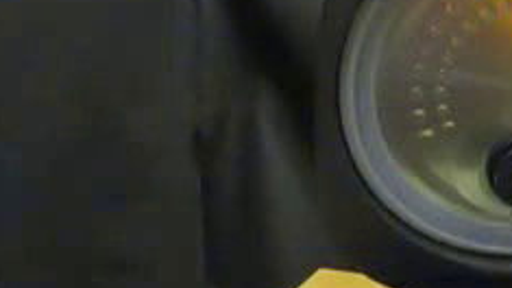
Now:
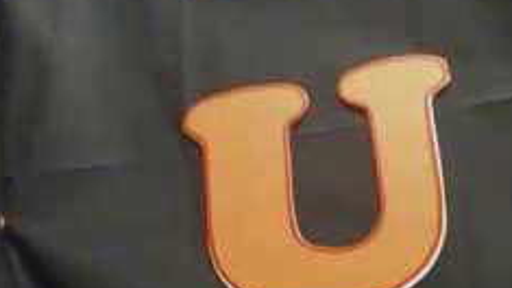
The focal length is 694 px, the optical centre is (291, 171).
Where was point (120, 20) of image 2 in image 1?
out of view
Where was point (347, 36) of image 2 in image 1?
out of view
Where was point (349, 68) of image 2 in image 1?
out of view
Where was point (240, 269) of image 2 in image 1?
out of view
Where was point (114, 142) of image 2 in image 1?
out of view
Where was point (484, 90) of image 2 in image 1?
out of view
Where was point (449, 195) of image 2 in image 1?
out of view
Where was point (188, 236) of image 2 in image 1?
out of view
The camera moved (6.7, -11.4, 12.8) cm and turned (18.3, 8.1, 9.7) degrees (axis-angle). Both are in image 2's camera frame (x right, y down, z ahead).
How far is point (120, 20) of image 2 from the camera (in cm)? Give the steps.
In image 1: out of view, so can't triangulate
Estimated depth ≈ 92.5 cm
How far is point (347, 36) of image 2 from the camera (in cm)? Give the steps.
In image 1: out of view, so can't triangulate
Estimated depth ≈ 78.5 cm
